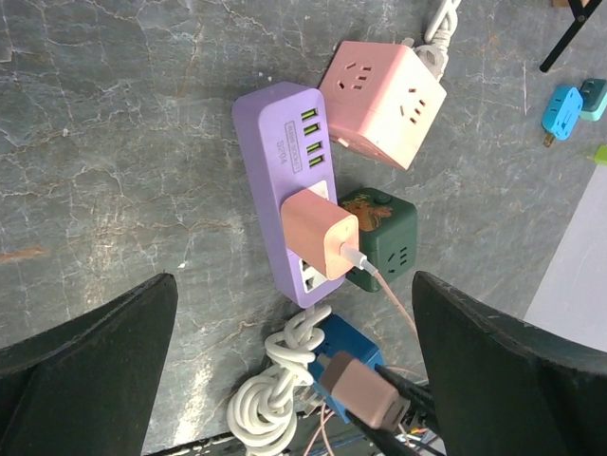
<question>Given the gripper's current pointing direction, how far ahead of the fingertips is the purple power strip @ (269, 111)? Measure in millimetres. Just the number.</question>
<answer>117</answer>
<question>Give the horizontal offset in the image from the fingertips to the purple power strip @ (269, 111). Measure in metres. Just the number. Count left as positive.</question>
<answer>0.013</answer>
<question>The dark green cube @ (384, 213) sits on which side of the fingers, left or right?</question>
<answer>right</answer>
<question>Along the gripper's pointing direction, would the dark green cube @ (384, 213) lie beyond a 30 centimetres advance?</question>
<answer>no</answer>
